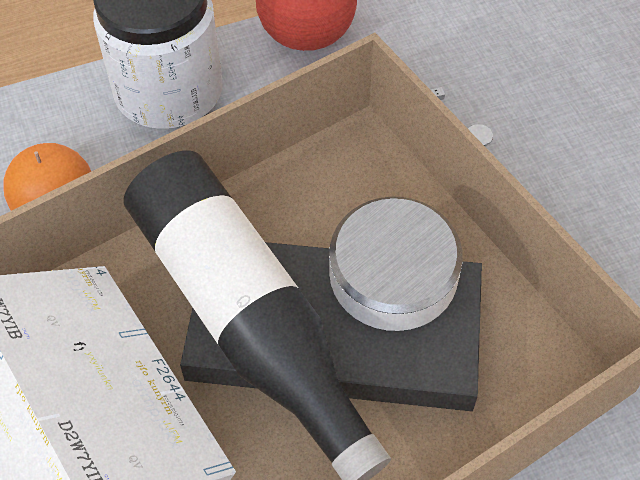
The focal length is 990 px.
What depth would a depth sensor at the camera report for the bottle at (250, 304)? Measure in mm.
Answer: It's about 579 mm away.
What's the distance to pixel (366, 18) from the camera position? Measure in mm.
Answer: Looks like 831 mm.
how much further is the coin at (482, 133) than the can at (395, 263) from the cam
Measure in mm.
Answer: 138 mm.
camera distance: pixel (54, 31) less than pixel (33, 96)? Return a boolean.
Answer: False
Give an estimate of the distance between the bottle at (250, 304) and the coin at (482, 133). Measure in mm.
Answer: The distance is about 273 mm.
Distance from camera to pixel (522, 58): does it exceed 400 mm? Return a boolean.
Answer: True
